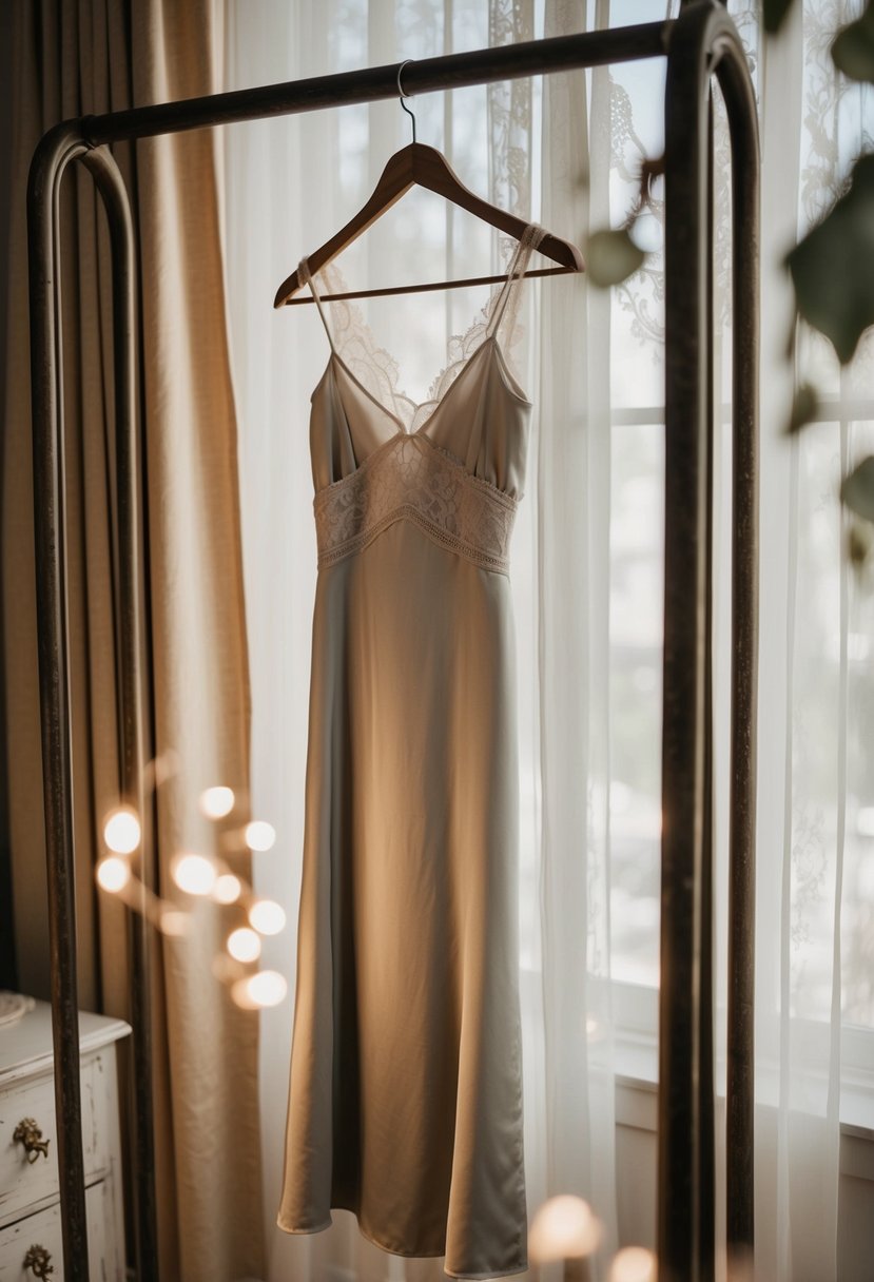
Find the distance between the spaghetti strap located at (515, 277) and the camera. Say it as you would aloud. Answer: Two hundred twenty-eight centimetres.
For this photo, is the vertical metal pole located at (695, 664) or the wooden hanger closer to the camera? Answer: The vertical metal pole.
Would the horizontal metal bar be more than 120 centimetres from the camera in this shot? (yes/no) Answer: Yes.
